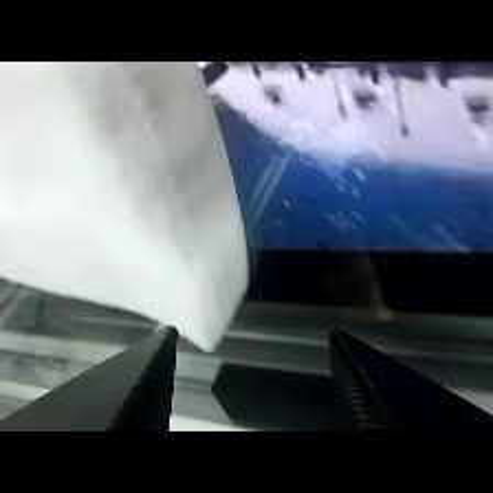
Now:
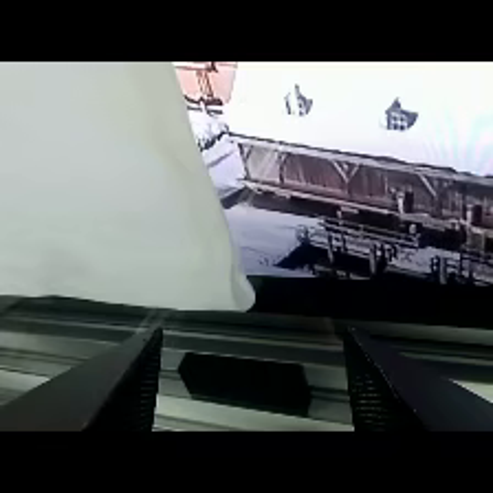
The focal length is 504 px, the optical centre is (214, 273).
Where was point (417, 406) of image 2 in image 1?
on the gripper
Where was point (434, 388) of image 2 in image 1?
on the gripper
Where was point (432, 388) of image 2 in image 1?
on the gripper
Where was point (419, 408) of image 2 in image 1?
on the gripper
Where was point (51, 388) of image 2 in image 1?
on the gripper
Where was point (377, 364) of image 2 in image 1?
on the gripper
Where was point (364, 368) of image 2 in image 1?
on the gripper
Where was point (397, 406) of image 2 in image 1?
on the gripper
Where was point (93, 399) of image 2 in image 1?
on the gripper
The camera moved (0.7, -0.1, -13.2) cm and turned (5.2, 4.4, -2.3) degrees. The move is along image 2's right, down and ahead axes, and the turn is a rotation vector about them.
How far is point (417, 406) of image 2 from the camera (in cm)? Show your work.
Match in image 1: it moves with the camera, so can't triangulate
Depth ≈ 12.3 cm
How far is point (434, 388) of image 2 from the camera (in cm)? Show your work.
Match in image 1: it moves with the camera, so can't triangulate
Depth ≈ 12.5 cm
